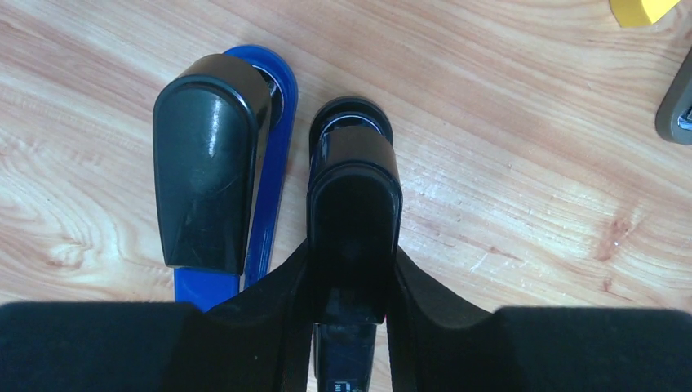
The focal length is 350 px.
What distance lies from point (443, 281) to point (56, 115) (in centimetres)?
19.6

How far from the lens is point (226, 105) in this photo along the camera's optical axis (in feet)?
0.288

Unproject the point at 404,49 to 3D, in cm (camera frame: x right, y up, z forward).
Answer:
(2.2, 6.4, 14.9)

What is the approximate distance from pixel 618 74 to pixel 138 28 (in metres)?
0.209

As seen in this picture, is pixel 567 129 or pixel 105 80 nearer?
pixel 105 80

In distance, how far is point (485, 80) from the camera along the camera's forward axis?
0.511ft

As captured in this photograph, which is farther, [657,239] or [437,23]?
[657,239]

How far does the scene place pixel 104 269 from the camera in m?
0.173

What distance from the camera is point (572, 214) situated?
18.2cm

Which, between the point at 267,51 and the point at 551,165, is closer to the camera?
the point at 267,51

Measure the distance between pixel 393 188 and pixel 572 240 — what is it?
0.142 metres

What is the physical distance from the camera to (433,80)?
15.4 centimetres

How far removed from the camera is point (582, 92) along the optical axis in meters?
0.161

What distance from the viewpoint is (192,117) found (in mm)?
88

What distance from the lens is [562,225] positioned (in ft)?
0.604

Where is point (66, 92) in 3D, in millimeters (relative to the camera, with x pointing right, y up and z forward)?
(-118, 45, 144)

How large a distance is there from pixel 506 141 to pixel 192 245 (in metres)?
0.141

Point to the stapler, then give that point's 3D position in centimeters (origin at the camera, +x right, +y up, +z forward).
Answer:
(276, 139), at (-3.3, 2.6, 15.2)
